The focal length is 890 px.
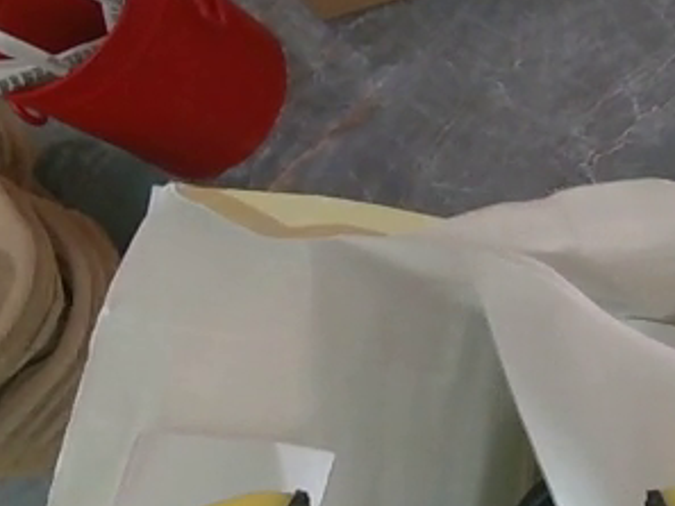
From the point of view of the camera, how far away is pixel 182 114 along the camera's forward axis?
40.6 cm

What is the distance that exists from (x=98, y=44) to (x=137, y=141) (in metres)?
0.055

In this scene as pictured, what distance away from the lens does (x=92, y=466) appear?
0.407 feet

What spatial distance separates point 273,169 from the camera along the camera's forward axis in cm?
44.4

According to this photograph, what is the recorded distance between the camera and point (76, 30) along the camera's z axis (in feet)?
1.422

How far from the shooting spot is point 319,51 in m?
0.447

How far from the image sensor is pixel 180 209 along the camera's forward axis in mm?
121

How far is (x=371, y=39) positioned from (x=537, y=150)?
0.107 meters

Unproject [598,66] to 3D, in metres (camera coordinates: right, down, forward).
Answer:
(0.115, -0.082, 0.377)

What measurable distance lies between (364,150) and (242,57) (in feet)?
0.232

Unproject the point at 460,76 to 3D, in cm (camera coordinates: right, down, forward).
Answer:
(5.7, -8.3, 40.8)

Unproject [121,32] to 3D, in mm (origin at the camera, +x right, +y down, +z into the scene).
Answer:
(-82, -85, 353)

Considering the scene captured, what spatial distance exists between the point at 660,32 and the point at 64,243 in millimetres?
266

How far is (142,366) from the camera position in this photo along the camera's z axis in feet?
0.413

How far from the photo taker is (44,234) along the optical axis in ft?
1.190

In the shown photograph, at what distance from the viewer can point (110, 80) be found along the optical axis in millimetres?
366

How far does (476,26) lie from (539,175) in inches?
3.26
